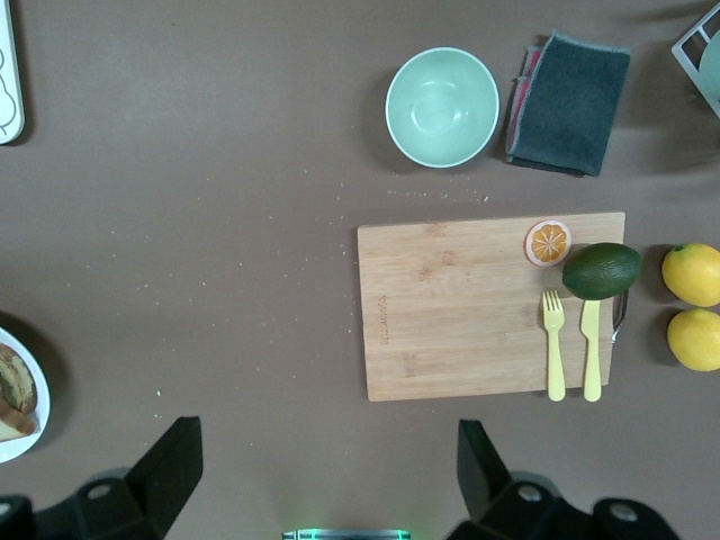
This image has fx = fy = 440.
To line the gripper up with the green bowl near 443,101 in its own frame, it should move 0.106 m to the right and 0.213 m up.
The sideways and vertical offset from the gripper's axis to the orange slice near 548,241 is 0.242 m to the right and 0.054 m up.
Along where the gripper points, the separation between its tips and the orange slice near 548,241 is 0.374 m.
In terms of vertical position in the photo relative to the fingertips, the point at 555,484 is further down.
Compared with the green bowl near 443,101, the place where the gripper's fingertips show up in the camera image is lower.
